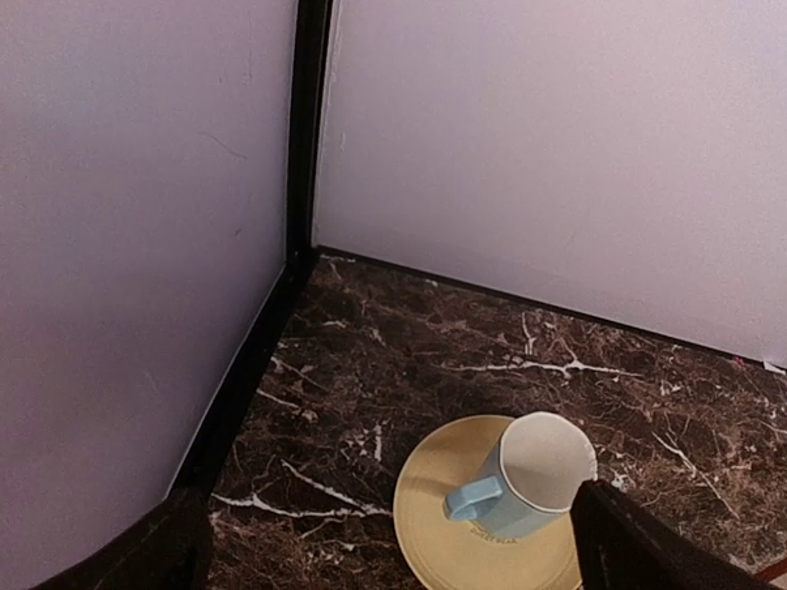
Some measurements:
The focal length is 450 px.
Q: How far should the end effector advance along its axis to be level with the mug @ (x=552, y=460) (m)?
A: around 0.176 m
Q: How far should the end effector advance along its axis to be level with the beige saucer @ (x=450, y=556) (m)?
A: around 0.142 m
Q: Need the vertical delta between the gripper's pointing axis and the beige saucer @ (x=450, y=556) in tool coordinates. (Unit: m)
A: 0.262 m down
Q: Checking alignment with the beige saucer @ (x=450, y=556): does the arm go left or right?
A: right
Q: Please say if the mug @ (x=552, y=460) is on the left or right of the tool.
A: right
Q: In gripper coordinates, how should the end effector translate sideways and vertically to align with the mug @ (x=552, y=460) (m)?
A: 0.134 m right; 0.178 m down
